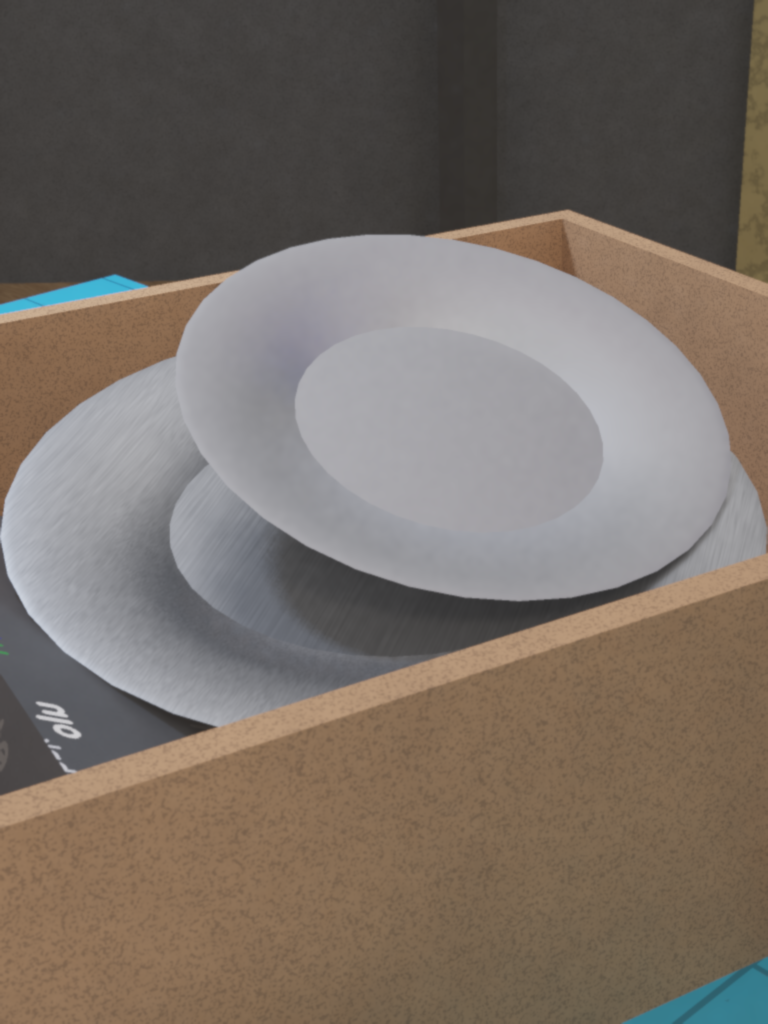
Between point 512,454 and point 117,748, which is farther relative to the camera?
point 512,454

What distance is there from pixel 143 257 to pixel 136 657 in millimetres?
2808

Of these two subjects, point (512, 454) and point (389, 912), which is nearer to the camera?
point (389, 912)

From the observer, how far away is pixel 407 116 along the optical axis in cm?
301.4

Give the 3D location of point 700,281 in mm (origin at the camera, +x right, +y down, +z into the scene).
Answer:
(119, -87, 600)

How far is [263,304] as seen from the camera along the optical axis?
21.04 inches

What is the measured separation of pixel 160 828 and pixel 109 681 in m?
0.11

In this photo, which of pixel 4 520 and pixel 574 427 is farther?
pixel 574 427

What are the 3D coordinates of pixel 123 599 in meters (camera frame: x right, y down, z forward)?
(-0.074, 0.025, 0.455)

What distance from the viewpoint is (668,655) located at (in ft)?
1.22

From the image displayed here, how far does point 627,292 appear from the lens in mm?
642

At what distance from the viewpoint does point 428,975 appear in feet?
1.22

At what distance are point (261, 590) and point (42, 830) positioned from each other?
174 millimetres

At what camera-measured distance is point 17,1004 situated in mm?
315

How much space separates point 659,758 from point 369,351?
20.6cm

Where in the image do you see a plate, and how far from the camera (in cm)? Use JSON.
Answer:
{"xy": [453, 417], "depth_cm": 52.2}

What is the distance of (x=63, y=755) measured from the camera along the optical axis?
1.196ft

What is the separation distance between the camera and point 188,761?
0.32m
